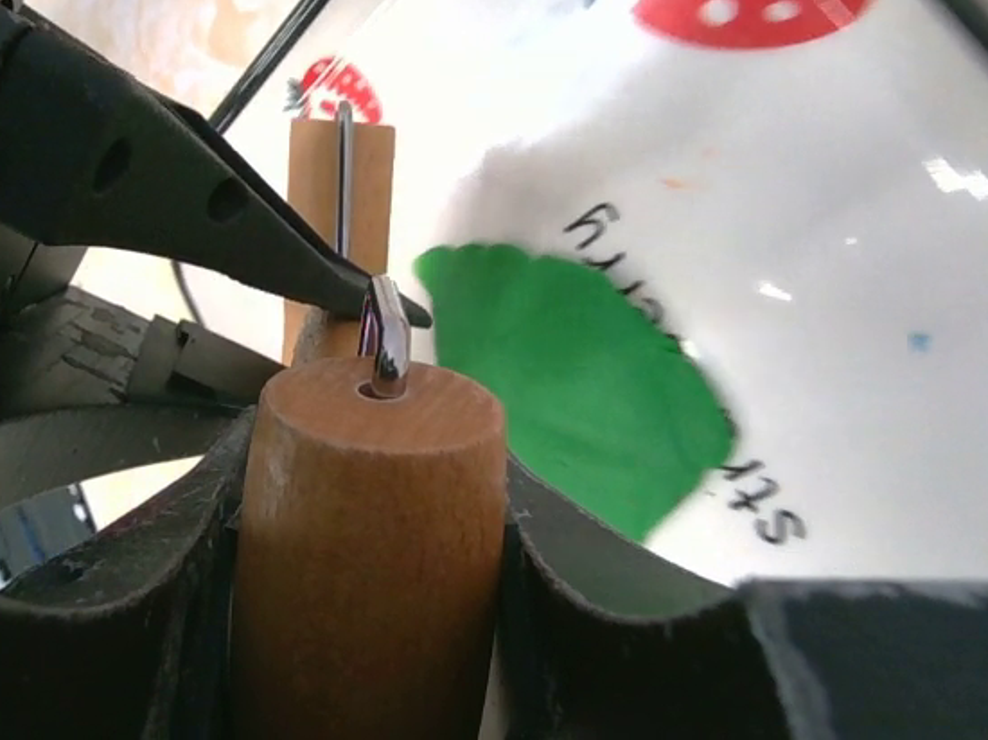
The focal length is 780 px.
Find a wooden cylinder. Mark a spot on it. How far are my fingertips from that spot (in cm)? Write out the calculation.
Where the fingertips would meet: pixel (369, 421), depth ≈ 14.9 cm
Wooden cylinder: pixel (376, 471), depth ≈ 7.6 cm
Ahead = object depth − fingertip depth = 7.6 − 14.9 = -7.3 cm
Right of the fingertips ≈ 0.3 cm
Down from the fingertips ≈ -0.5 cm
Distance = √(ahead² + right² + down²) = √((-7.3)² + 0.3² + (-0.5)²) = 7.3 cm
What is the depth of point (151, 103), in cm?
9.7
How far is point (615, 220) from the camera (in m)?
0.231
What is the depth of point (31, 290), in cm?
14.8
